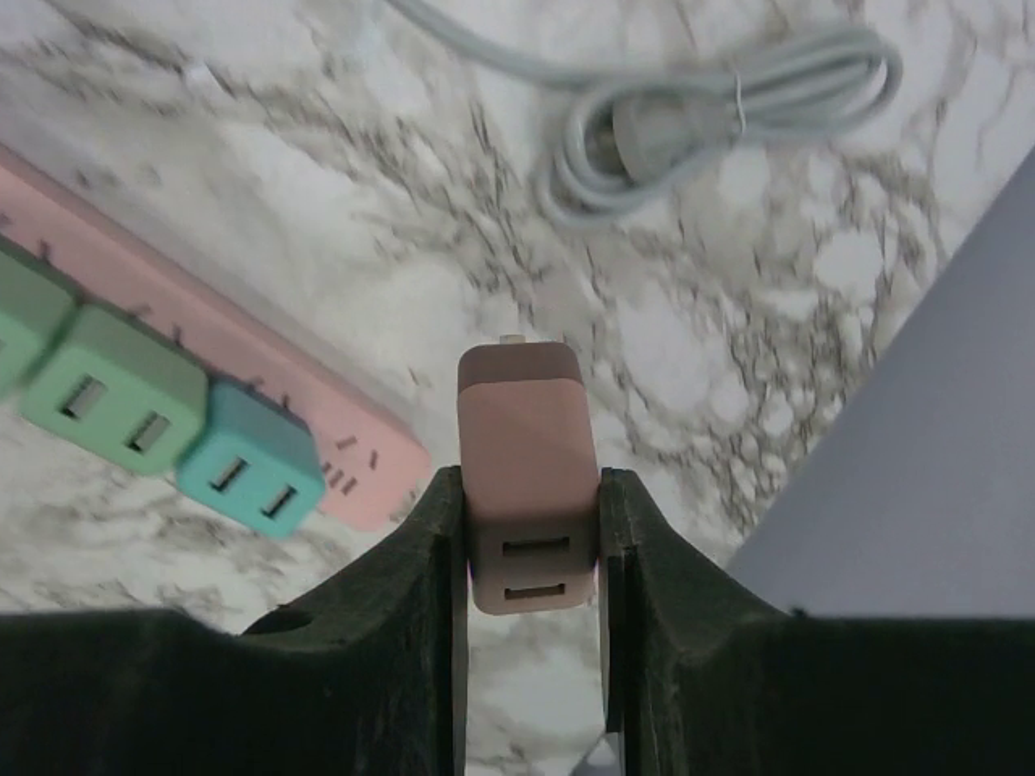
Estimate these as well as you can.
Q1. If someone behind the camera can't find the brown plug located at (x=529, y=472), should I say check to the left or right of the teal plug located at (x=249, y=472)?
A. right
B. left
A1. A. right

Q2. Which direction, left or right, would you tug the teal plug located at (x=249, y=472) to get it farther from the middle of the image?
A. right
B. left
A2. B. left

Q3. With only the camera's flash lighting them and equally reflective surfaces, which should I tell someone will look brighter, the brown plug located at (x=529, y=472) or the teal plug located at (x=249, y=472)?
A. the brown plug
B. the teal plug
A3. A. the brown plug

